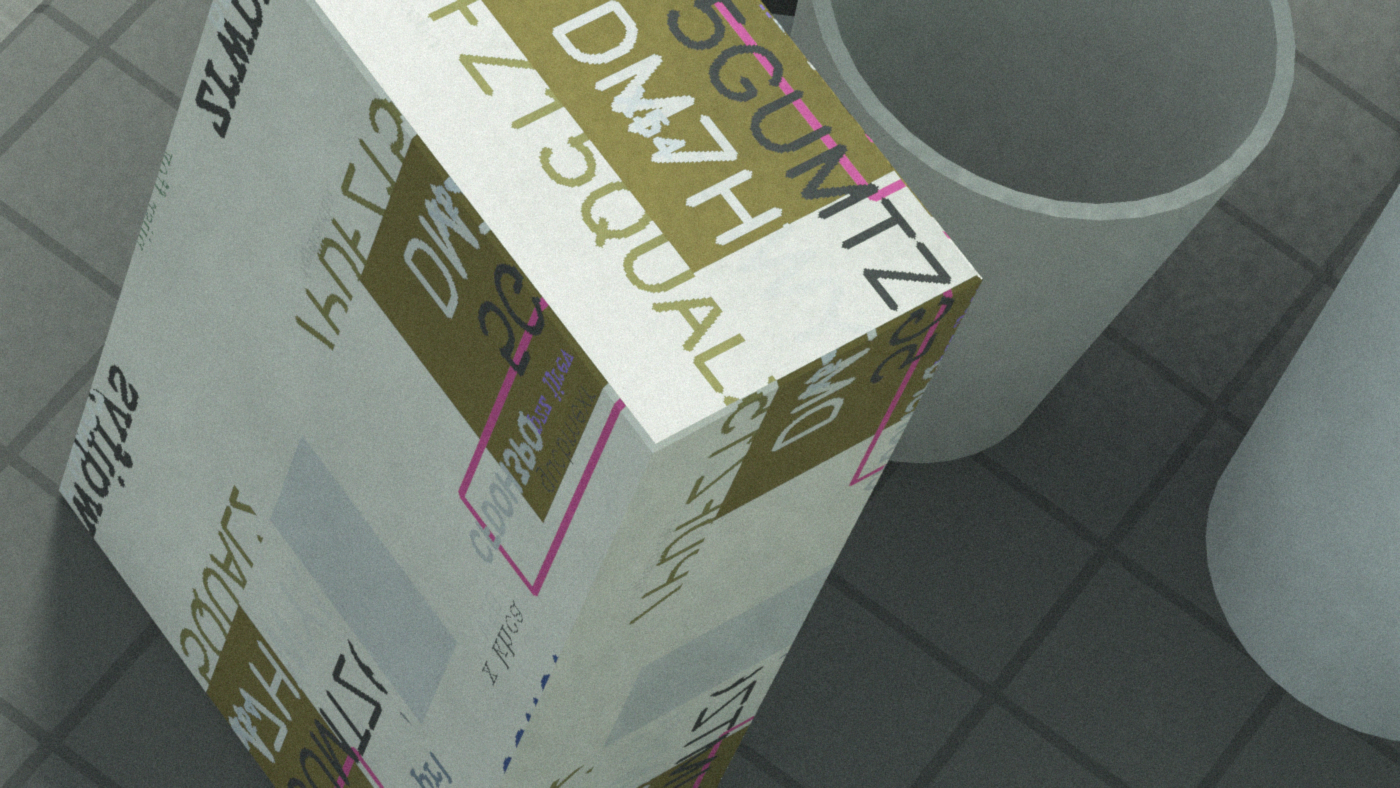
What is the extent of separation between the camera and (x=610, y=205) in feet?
2.853

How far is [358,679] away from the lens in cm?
95.3

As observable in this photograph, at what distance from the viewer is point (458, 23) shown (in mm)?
879

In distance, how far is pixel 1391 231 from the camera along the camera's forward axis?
985 millimetres

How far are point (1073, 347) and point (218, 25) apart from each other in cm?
18.6

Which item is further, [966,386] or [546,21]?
[966,386]

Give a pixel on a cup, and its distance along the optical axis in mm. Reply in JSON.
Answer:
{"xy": [1057, 138], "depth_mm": 1059}

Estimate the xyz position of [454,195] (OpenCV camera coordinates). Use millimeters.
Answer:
(-34, -27, 865)

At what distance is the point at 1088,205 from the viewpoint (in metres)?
0.974

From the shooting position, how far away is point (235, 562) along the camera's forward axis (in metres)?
0.970

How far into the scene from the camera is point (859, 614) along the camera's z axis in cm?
103.7

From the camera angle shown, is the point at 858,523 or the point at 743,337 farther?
the point at 858,523

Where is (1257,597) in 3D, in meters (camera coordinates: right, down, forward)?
(0.092, 0.034, 1.044)

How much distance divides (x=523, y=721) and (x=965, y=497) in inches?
6.26

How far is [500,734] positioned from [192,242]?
86 millimetres

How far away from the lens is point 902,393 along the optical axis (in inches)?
35.37

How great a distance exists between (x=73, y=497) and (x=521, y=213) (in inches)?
6.56

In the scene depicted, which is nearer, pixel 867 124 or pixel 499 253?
pixel 499 253
